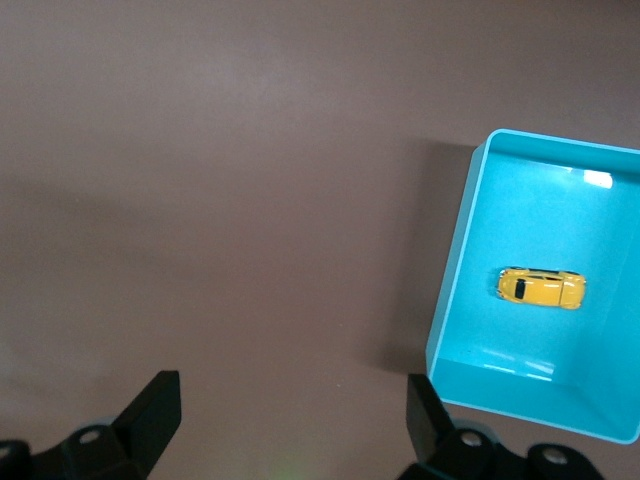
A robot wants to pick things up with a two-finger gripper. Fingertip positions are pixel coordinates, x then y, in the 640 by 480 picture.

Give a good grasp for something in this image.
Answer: [[536, 308], [544, 263]]

